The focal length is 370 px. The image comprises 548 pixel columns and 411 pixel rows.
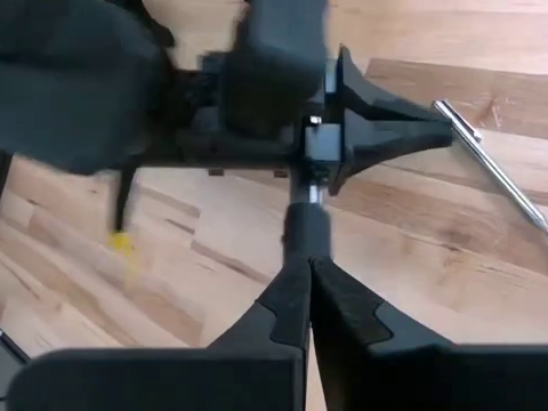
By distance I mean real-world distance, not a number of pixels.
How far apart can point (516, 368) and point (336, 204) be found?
27.8 cm

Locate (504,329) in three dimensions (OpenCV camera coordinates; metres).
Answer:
(0.153, 0.083, 0.243)

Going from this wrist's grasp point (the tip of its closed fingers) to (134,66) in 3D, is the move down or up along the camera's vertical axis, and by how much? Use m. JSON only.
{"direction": "up", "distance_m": 0.069}

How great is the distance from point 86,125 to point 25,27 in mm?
36

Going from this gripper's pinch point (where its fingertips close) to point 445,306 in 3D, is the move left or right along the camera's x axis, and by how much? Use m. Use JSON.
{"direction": "right", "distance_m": 0.111}

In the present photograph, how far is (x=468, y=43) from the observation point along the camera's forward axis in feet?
0.900

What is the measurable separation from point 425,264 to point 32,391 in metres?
0.273

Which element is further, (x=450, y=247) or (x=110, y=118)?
(x=450, y=247)

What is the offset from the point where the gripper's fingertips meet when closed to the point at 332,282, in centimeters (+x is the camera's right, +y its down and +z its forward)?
(0.2, -0.1, -2.6)

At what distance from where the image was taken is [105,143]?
0.431ft

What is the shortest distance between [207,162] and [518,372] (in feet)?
0.610

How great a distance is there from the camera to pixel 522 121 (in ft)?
0.827

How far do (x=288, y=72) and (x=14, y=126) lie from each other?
10.0 cm

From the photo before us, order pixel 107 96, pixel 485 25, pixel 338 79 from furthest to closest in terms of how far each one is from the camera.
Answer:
pixel 485 25 > pixel 338 79 > pixel 107 96

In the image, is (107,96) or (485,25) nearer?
(107,96)

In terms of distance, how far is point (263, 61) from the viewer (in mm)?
144

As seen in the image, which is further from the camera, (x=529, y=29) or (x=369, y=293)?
(x=529, y=29)

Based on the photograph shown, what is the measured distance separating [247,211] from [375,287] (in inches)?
5.35

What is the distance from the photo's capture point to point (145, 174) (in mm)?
426

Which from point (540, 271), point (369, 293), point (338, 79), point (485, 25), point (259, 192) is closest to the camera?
point (369, 293)

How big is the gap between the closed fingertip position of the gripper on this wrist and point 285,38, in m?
0.092

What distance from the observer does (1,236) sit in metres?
0.568

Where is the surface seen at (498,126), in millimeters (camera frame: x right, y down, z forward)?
(159, -56, 259)

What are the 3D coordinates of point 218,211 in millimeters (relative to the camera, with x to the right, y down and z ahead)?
(-55, 6, 369)

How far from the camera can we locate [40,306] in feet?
1.632

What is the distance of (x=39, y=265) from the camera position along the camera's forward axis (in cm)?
50.9

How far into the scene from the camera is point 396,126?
21.5 centimetres
